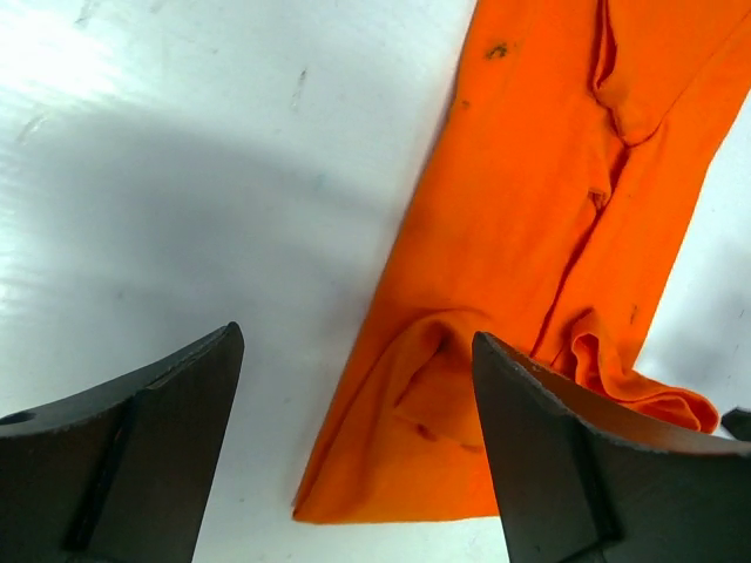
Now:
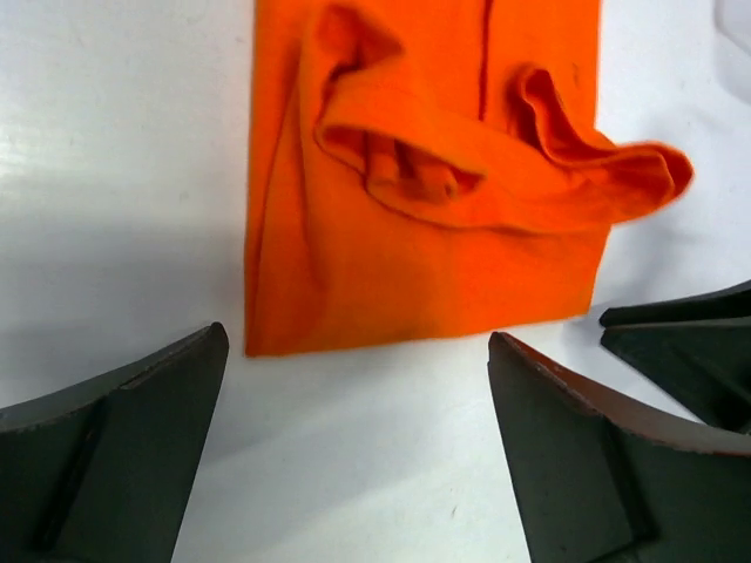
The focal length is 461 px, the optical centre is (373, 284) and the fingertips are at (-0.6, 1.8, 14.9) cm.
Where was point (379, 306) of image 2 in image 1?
[406, 499]
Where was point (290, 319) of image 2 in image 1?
[335, 504]
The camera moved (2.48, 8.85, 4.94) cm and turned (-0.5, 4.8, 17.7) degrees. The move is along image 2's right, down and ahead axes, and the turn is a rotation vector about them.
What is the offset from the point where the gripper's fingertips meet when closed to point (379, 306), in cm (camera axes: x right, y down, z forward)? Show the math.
In image 1: (406, 499)
Lens distortion: small
With the camera's turn undone = (406, 499) rotated by (0.5, -4.8, -17.7) degrees = (430, 478)
Shift in y = 478 - 306 = 172 px
Pixels from centre = 478 - 284 = 194 px
Depth = (focal length × move down - pixels from centre × move ahead) / shift = (461 × 8.85 - 194 × 4.94) / 172 = (4079.85 - 958.36) / 172 = 3121.49 / 172 = 18.1 cm
Right of the camera = (x - centre x) × depth / focal length = (379 - 373) × 18.1 / 461 = 0.2 cm
Down from the camera = (y - centre y) × depth / focal length = (306 - 284) × 18.1 / 461 = 0.9 cm
From the fingertips = (right, down, depth) - fingertips = (0.2, 0.9, 18.1) - (-0.6, 1.8, 14.9) = (0.8, -0.9, 3.2) cm
Between the fingers? no
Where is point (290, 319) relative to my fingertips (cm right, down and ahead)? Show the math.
In image 1: (335, 504)
Lens distortion: small
With the camera's turn undone = (335, 504) rotated by (0.5, -4.8, -17.7) degrees = (365, 507)
Shift in y = 507 - 319 = 188 px
Pixels from centre = 507 - 284 = 223 px
Depth = (focal length × move down - pixels from centre × move ahead) / shift = (461 × 8.85 - 223 × 4.94) / 188 = (4079.85 - 1101.62) / 188 = 2978.23 / 188 = 15.8 cm
Right of the camera = (x - centre x) × depth / focal length = (290 - 373) × 15.8 / 461 = -2.8 cm
Down from the camera = (y - centre y) × depth / focal length = (319 - 284) × 15.8 / 461 = 1.2 cm
From the fingertips = (right, down, depth) - fingertips = (-2.8, 1.2, 15.8) - (-0.6, 1.8, 14.9) = (-2.2, -0.6, 0.9) cm
Between the fingers? maybe
